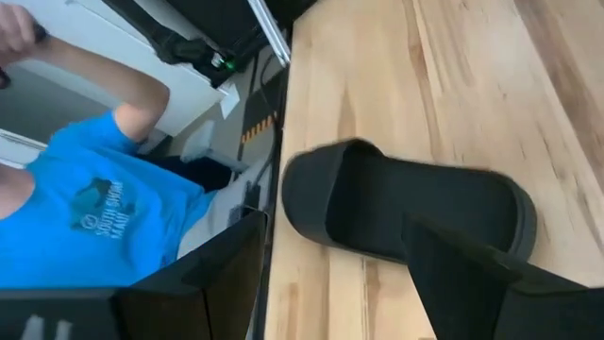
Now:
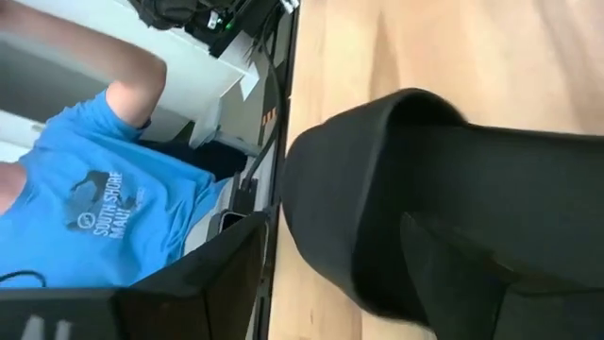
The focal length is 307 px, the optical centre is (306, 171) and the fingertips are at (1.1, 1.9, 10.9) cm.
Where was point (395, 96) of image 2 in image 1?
[347, 142]
